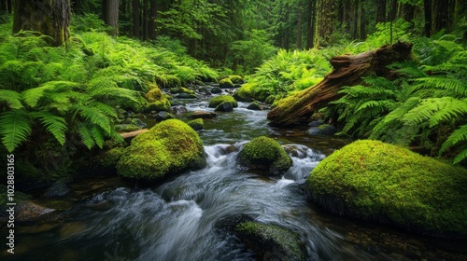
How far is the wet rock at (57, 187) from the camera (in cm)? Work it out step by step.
Edges: (42, 196), (65, 182)
Physical size ~ 38.3 cm
Size in the image = sqrt((65 - 42)**2 + (196 - 182)**2) = 27 px
Focal length ~ 260 px
Distance from the camera = focal length * physical size / size in the image = 260 * 38.3 / 27 = 368.8 cm
